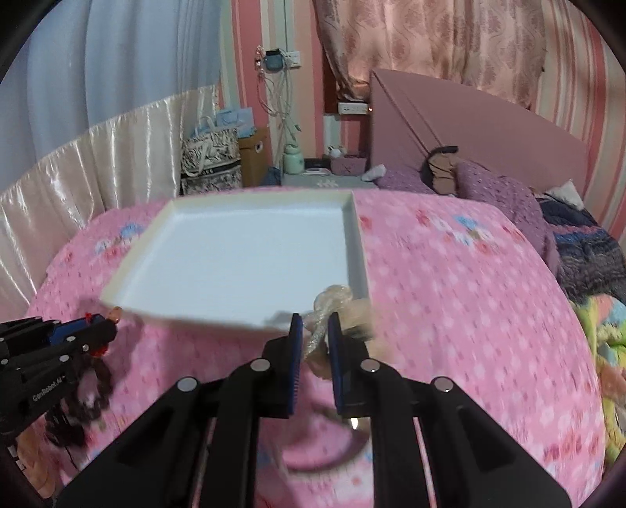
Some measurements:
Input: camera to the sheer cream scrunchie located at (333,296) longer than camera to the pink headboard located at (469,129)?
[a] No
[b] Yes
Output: [a]
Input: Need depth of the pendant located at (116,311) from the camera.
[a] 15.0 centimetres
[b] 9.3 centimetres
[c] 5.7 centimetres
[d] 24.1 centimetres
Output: [a]
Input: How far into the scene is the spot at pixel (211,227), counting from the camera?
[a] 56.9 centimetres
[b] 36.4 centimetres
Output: [b]
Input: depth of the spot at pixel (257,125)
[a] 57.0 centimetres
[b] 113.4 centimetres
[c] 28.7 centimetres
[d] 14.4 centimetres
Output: [b]
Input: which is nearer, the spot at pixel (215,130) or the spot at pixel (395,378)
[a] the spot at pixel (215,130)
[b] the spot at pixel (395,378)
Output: [b]
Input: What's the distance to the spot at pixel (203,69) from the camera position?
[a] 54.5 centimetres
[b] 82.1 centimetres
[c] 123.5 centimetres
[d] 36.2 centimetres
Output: [b]
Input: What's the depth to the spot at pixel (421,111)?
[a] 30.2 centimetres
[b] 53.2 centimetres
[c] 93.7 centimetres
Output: [c]
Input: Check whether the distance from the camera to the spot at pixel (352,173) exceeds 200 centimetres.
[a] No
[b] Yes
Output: [a]
